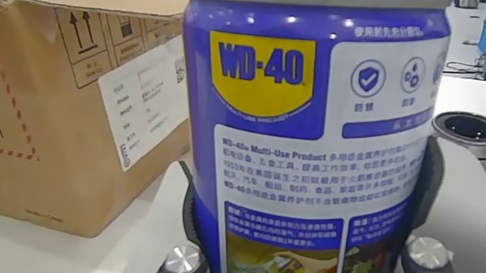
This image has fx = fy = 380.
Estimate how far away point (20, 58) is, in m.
0.198
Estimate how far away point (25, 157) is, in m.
0.240
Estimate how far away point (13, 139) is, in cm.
23.5
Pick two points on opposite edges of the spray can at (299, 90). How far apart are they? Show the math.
Real size ~ 5.5 cm
Edge pixels: (188, 90), (436, 90)
Size in pixels = 436 - 188 = 248 px
